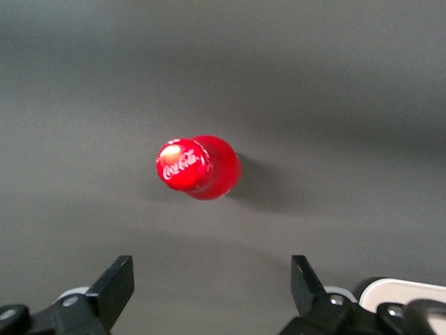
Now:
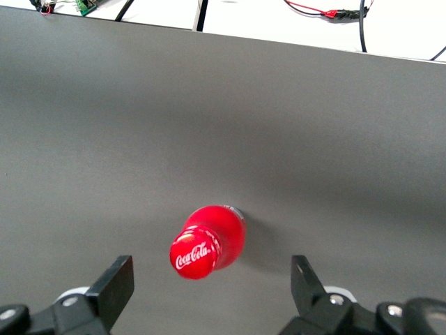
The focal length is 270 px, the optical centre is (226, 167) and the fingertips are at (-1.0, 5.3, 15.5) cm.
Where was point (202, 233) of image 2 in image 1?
[190, 143]
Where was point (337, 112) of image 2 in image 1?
[332, 42]
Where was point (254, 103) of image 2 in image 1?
[243, 39]
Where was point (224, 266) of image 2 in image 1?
[218, 193]
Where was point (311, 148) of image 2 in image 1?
[306, 83]
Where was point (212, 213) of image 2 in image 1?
[205, 140]
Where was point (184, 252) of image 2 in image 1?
[171, 161]
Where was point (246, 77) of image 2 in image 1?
[234, 11]
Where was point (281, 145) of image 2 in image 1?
[274, 82]
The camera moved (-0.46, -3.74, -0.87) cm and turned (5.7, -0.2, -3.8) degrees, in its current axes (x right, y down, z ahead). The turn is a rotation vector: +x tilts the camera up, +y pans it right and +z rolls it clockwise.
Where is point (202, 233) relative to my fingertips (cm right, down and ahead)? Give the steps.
In image 1: (190, 143)
Lens distortion: small
Without the rotation = (190, 143) rotated by (-5.7, 0.2, 3.8) degrees = (192, 168)
Parallax in y = 168 − 233 = -65 px
Pixels from centre = 168 − 167 = 1 px
Depth = (focal length × move down − pixels from centre × move ahead) ÷ parallax = (270 × (-3.74) − 1 × (-0.87)) ÷ (-65) = (-1009.8 − (-0.87)) ÷ (-65) = -1008.93 ÷ (-65) = 15.5 cm
Right of the camera = (x − centre x) × depth ÷ focal length = (202 − 226) × 15.5 ÷ 270 = -1.4 cm
Down from the camera = (y − centre y) × depth ÷ focal length = (233 − 167) × 15.5 ÷ 270 = 3.8 cm
From the fingertips = (right, down, depth) − fingertips = (-1.4, 3.8, 15.5) − (-1.0, 5.3, 15.5) = (-0.4, -1.5, 0.0) cm
Would closing now pinch that exact spot? maybe
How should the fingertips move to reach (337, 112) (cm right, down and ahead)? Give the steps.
In image 1: (332, 42)
Lens distortion: small
Without the rotation = (332, 42) rotated by (-5.7, 0.2, 3.8) degrees = (336, 80)
Parallax in y = 80 − 112 = -32 px
Pixels from centre = 80 − 167 = -87 px
Depth = (focal length × move down − pixels from centre × move ahead) ÷ parallax = (270 × (-3.74) − (-87) × (-0.87)) ÷ (-32) = (-1009.8 − 75.69) ÷ (-32) = -1085.49 ÷ (-32) = 33.9 cm
Right of the camera ≈ 14.1 cm
Down from the camera ≈ -7.1 cm
From the fingertips = (right, down, depth) − fingertips = (14.1, -7.1, 33.9) − (-1.0, 5.3, 15.5) = (15.1, -12.4, 18.4) cm
Would closing now pinch that exact spot? no
